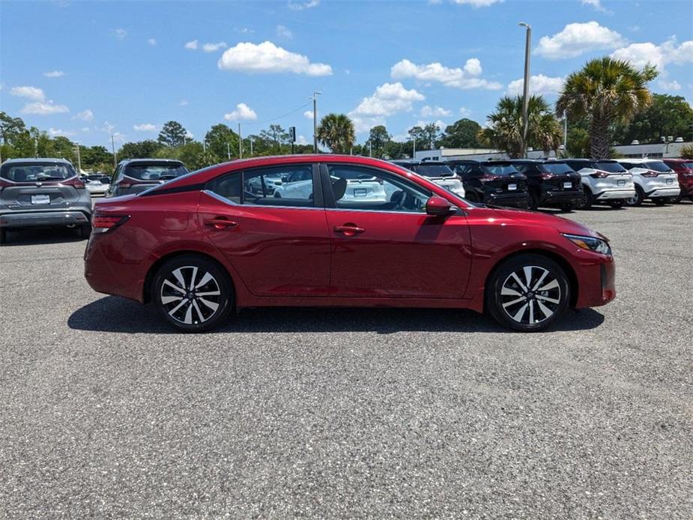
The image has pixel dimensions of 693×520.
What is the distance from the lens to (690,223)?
12.8 m

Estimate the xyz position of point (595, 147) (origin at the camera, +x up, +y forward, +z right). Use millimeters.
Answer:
(5179, 24172, 11426)

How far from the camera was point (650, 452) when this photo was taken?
2.78 meters

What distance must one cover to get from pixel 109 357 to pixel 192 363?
71 centimetres

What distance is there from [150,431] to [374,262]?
2.24 m

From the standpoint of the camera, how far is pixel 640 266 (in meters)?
7.57

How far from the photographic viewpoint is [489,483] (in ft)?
8.27

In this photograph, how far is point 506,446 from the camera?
9.28ft

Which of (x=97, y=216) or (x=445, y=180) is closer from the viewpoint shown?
(x=97, y=216)

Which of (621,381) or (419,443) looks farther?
(621,381)

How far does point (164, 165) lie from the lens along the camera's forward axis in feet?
38.3

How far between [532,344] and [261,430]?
2453 millimetres

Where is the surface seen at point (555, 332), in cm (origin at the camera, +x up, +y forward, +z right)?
(-64, 467, 186)

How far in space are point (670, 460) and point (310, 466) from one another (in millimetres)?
1844

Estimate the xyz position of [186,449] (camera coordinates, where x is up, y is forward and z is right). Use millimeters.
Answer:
(-1017, 2828, -862)

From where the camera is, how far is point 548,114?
28.5 m

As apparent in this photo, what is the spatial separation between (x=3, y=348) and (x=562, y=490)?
4.32 meters

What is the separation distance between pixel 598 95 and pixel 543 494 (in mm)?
24475

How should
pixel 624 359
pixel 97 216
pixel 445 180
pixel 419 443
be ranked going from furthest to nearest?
pixel 445 180 → pixel 97 216 → pixel 624 359 → pixel 419 443

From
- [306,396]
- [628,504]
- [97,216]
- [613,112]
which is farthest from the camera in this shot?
[613,112]

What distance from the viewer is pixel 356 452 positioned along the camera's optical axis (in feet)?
9.13

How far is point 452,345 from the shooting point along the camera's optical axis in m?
4.32

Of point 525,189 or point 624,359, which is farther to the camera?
point 525,189
